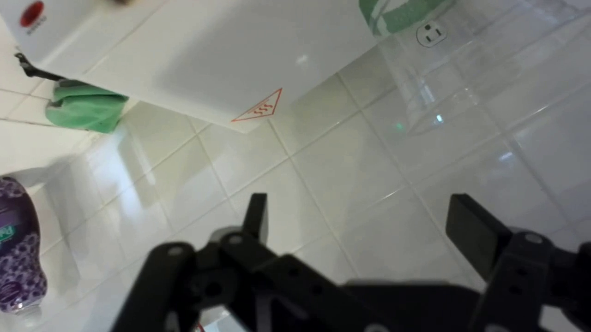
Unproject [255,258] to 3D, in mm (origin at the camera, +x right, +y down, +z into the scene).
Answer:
(-13, 28, 103)

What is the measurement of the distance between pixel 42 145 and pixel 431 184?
0.591 metres

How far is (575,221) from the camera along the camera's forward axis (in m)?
0.339

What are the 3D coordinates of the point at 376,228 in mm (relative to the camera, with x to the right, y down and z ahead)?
(97, 75, 413)

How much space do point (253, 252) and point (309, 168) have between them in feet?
1.127

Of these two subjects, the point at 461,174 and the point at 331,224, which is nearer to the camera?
the point at 461,174

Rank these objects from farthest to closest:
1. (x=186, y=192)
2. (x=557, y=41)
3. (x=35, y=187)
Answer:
(x=35, y=187)
(x=186, y=192)
(x=557, y=41)

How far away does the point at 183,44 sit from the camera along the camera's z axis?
20.0 cm

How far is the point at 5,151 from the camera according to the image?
20.29 inches

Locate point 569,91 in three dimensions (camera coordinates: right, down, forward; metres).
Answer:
(0.277, -0.076, 0.345)

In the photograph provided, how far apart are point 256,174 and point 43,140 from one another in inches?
13.87

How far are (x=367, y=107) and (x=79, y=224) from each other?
1.778 feet

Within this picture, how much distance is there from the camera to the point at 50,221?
0.635 metres

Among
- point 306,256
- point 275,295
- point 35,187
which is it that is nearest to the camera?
point 275,295

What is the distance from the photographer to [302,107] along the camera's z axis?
1.492 feet

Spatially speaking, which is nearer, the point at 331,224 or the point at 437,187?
the point at 437,187

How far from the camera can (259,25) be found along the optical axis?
0.716 ft

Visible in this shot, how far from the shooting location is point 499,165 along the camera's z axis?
0.365m

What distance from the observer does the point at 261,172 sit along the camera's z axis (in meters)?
0.475

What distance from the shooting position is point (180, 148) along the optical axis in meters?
0.528

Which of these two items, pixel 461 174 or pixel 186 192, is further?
pixel 186 192

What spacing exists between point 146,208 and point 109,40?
1.399ft

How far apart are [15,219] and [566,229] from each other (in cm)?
75.1
